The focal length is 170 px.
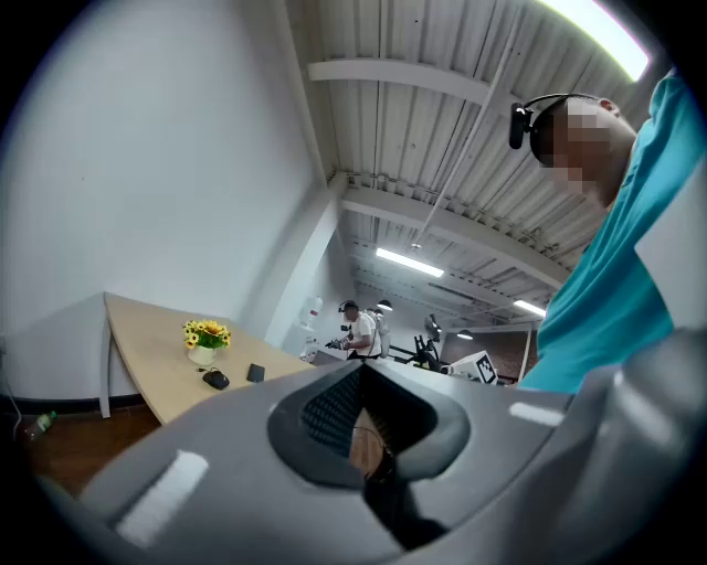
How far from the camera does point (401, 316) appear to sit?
15.684 feet

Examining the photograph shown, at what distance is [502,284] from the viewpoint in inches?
122.53

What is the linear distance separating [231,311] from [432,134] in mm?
2499

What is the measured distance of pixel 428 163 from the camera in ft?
5.071

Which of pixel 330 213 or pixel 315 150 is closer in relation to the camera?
pixel 315 150

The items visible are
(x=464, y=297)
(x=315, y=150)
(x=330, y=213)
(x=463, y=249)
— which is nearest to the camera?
(x=315, y=150)

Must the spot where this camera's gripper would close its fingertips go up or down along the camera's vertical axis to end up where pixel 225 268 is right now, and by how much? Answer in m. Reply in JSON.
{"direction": "up", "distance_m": 0.150}

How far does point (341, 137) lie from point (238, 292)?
1.981m

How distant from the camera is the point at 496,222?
1811 mm

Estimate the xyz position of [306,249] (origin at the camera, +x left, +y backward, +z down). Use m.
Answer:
(0.539, -1.788, -0.347)

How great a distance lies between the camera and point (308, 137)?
129.6 cm

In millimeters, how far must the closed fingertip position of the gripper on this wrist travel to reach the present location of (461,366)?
269

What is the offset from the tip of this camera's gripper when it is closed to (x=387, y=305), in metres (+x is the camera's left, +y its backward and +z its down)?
(-0.918, -4.663, 0.644)

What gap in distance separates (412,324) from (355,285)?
6.922 feet

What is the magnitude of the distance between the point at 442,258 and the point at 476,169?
2.078 metres

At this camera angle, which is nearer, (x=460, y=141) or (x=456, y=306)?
(x=460, y=141)

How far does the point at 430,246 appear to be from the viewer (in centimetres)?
301.2

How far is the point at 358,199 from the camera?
2.137 m

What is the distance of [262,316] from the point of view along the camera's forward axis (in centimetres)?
153.7

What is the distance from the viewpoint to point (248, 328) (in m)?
1.498

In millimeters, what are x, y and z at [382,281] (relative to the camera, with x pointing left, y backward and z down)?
(-808, -4870, 21)

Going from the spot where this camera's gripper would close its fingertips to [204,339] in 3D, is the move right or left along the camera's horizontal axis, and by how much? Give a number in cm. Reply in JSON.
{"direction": "left", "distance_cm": 58.3}

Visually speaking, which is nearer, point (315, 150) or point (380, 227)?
point (315, 150)

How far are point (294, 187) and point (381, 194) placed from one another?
3.890 feet

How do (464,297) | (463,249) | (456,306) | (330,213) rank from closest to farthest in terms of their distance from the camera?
(330,213) → (463,249) → (464,297) → (456,306)

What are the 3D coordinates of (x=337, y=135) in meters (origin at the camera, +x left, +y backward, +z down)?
(0.204, -1.544, -1.674)

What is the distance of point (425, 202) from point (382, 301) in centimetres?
322.5
